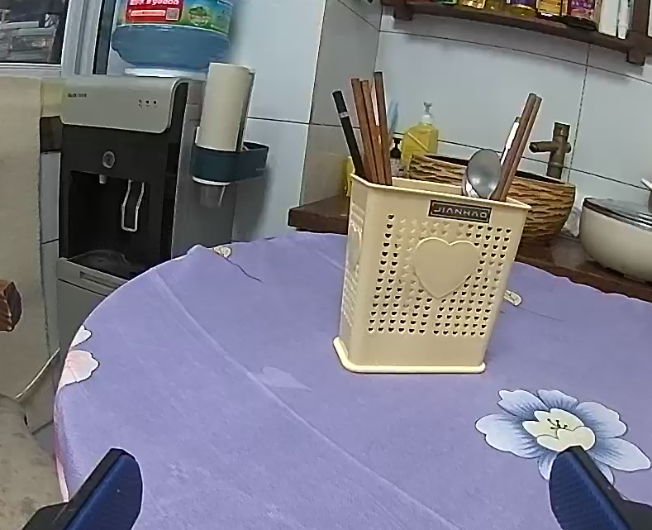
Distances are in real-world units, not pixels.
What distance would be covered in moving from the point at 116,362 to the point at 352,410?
18.8cm

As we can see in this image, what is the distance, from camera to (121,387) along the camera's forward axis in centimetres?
34.0

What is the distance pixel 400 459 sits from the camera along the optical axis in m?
0.30

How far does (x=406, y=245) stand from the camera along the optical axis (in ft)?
1.26

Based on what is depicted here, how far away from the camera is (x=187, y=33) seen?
931 millimetres

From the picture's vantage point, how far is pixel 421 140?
4.360 ft

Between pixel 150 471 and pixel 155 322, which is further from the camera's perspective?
pixel 155 322

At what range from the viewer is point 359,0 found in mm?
1169

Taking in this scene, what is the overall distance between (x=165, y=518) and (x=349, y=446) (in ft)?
0.42

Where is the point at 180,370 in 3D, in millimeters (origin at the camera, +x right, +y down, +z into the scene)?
(-112, 80, 375)

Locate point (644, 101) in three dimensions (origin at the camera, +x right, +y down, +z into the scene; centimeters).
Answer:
(86.1, -46.7, 114.4)

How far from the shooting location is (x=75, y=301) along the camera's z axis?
3.483 feet

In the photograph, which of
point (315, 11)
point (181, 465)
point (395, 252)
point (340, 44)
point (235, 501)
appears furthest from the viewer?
point (340, 44)

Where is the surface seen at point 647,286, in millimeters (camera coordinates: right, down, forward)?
(632, 31, 859)

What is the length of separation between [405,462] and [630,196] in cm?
125.0

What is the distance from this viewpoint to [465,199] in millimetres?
379

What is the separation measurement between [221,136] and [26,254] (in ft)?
1.69

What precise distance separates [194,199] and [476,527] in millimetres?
885

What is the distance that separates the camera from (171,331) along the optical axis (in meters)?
0.44

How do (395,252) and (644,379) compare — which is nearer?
(395,252)

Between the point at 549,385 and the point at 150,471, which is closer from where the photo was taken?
the point at 150,471

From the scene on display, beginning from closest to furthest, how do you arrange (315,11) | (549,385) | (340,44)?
(549,385)
(315,11)
(340,44)

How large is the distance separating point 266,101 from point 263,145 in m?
0.10
